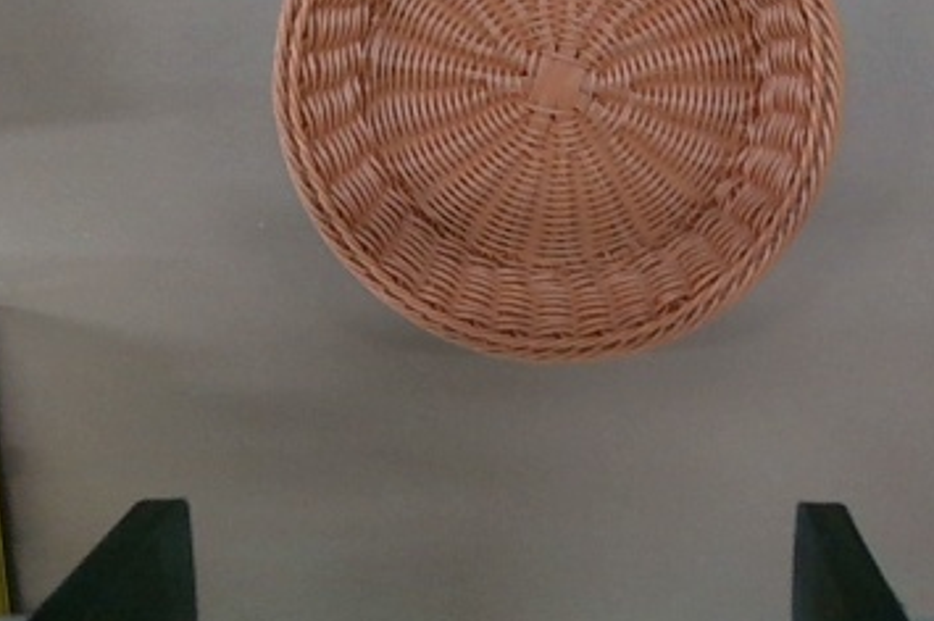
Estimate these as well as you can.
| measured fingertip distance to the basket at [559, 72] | 421mm |
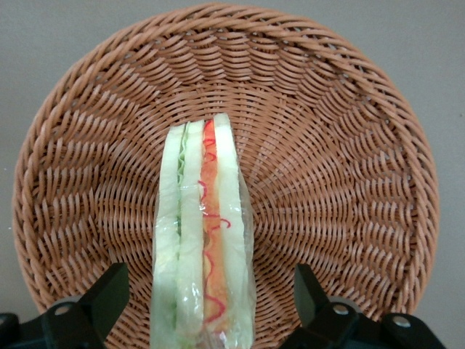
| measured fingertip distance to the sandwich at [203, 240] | 28mm |
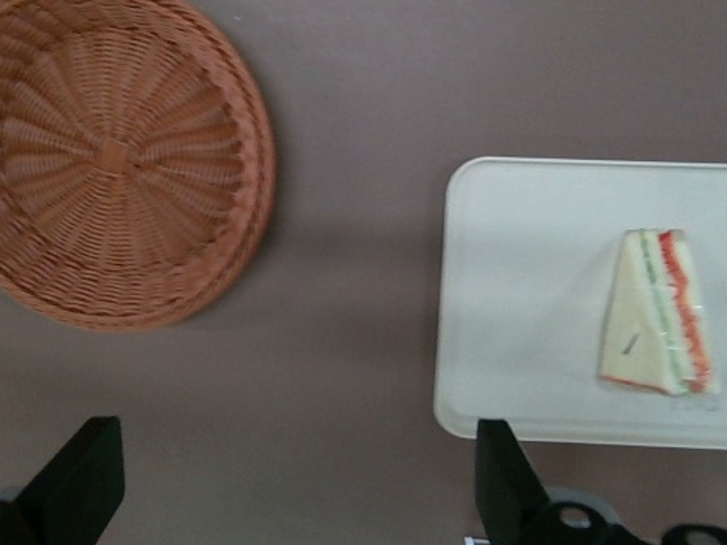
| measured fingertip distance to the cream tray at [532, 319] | 428mm |
